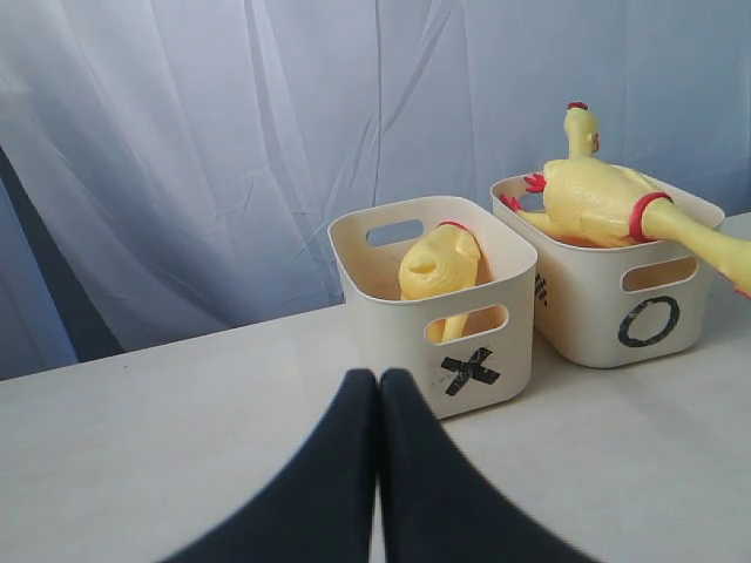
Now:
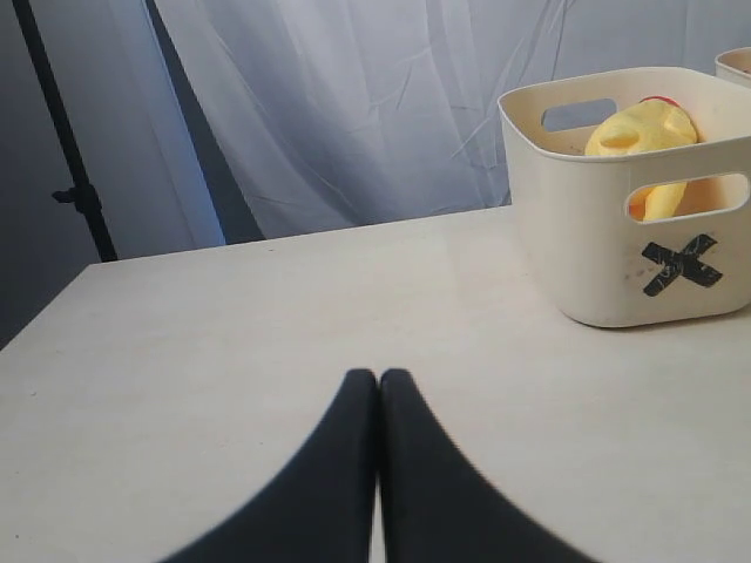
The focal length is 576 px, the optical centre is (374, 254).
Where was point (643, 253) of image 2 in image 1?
[442, 366]
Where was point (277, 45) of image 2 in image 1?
[121, 161]
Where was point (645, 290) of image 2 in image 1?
[447, 391]
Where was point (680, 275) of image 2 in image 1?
[470, 377]
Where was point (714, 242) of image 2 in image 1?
[490, 352]
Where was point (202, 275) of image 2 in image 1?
[54, 400]
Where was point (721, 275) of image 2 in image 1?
[498, 374]
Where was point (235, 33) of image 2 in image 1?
[76, 149]
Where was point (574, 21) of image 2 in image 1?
[388, 144]
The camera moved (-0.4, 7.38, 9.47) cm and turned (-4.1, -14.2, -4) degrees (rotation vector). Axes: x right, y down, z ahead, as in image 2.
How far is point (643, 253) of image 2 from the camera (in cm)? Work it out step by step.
Same point in image 1: (442, 366)
Lens distortion: small
Corrected for the turn = (442, 366) rotated by (4.1, 14.2, 4) degrees = (585, 339)
Disparity in y = 339 - 253 = 86 px
Pixels from centre = 339 - 254 = 85 px
Depth = (focal length * move down - pixels from centre * move ahead) / disparity = (576 * 7.38 - 85 * 9.47) / 86 = (4250.88 - 804.95) / 86 = 3445.93 / 86 = 40.1 cm
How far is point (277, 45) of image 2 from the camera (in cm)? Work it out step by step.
Same point in image 1: (121, 161)
Lens distortion: small
Corrected for the turn = (121, 161) rotated by (4.1, 14.2, 4) degrees = (283, 114)
Disparity in y = 114 - 45 = 69 px
Pixels from centre = 114 - 254 = -140 px
Depth = (focal length * move down - pixels from centre * move ahead) / disparity = (576 * 7.38 - (-140) * 9.47) / 69 = (4250.88 - (-1325.8)) / 69 = 5576.68 / 69 = 80.8 cm
